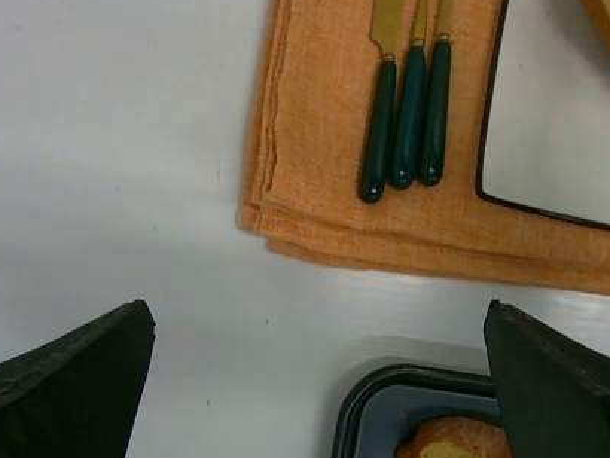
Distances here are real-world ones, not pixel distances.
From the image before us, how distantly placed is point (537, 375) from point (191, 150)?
0.883ft

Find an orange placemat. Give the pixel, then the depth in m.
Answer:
(323,79), 0.332 m

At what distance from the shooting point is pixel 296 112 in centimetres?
31.9

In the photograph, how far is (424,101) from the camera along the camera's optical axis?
331 mm

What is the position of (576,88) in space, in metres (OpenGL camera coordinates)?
(0.158, 0.082, -0.331)

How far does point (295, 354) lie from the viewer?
1.121ft

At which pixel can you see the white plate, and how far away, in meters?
(606, 139), 0.329 meters

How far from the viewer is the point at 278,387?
0.341m

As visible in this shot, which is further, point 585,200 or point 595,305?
point 595,305

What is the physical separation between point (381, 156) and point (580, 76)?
128mm

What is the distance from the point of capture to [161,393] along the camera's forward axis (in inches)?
13.35

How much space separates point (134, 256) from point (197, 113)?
0.090m

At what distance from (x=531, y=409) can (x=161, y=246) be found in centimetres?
26.3

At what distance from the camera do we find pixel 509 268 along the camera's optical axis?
334 mm

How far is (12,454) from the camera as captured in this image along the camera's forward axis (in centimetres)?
9.0

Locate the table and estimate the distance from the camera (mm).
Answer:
(55, 79), 343 mm

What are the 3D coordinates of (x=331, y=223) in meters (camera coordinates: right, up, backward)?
(0.015, 0.003, -0.327)

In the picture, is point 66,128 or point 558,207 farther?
point 66,128

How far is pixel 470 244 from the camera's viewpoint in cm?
33.0
